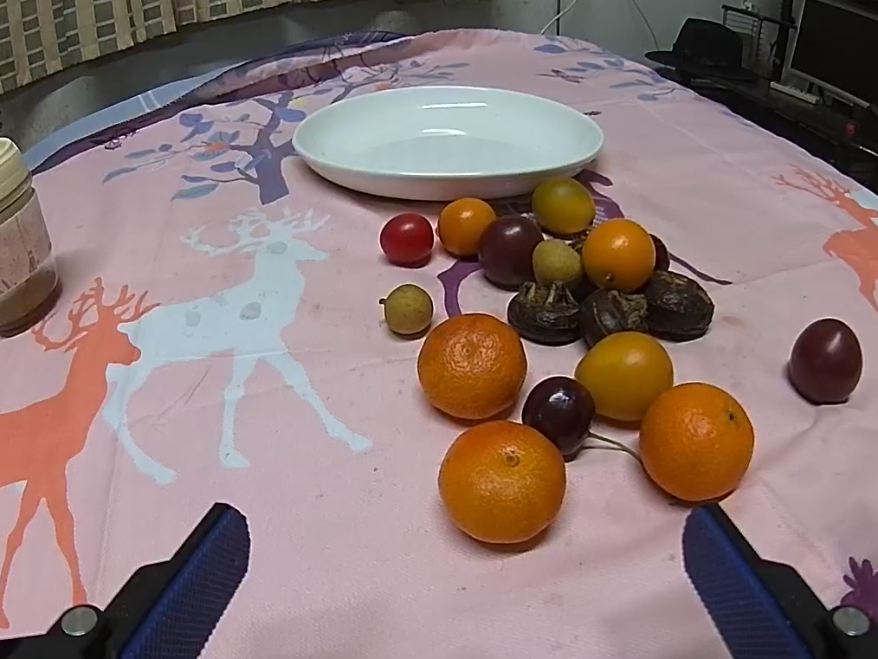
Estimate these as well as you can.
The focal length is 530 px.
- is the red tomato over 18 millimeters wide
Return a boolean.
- True
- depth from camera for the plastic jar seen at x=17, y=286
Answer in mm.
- About 252 millimeters
